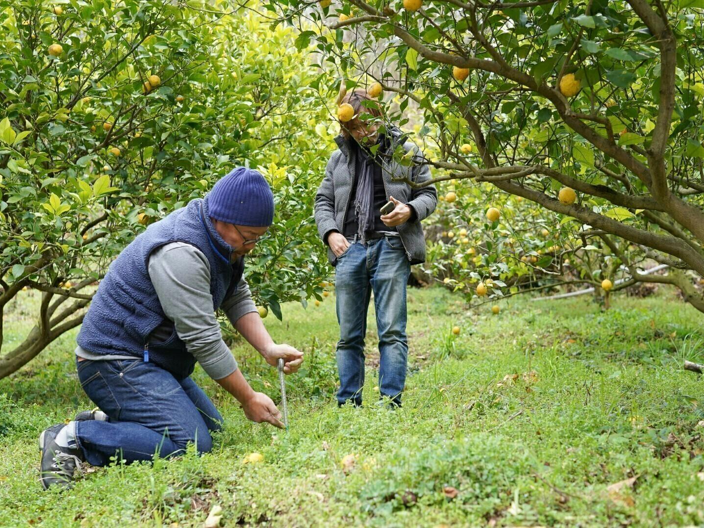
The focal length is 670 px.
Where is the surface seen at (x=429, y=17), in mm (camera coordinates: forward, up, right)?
(2350, 858, 270)

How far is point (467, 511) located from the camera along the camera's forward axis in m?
1.91

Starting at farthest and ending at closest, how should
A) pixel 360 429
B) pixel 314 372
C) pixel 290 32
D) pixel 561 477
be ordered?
pixel 290 32 → pixel 314 372 → pixel 360 429 → pixel 561 477

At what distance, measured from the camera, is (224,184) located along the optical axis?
2746 mm

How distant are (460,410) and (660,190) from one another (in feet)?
4.06

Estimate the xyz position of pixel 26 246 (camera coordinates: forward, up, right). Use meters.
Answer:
(3.34, 0.09, -1.63)

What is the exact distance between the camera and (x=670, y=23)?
2.56 m

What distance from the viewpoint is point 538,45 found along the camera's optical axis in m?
2.82

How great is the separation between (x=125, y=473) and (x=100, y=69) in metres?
2.73

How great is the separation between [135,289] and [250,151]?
1713mm

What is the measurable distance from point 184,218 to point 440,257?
170 inches

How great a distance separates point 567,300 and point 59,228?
20.4 ft

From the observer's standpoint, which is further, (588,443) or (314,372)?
(314,372)

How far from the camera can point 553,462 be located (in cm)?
213

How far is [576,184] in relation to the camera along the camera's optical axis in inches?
98.1

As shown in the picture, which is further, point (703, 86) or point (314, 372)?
point (314, 372)

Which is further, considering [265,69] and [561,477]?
[265,69]

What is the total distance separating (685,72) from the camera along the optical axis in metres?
3.01

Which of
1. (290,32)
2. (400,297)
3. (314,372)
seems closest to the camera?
(400,297)

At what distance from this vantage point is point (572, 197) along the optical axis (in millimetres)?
2646

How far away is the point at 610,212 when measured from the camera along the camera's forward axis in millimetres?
3295

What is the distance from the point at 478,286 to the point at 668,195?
220cm

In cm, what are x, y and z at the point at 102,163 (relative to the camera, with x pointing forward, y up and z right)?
(445, 67, -166)
